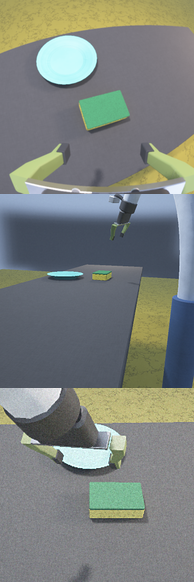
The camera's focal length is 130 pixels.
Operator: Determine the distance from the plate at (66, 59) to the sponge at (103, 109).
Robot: 19.9 cm.
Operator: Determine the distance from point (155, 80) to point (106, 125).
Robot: 23.3 cm.
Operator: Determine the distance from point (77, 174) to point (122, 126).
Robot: 17.8 cm.
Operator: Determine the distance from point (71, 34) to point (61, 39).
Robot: 5.5 cm.
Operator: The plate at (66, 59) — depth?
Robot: 40.0 cm.
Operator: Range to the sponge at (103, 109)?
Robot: 32.8 cm.
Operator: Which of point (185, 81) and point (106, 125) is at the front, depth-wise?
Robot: Point (106, 125).
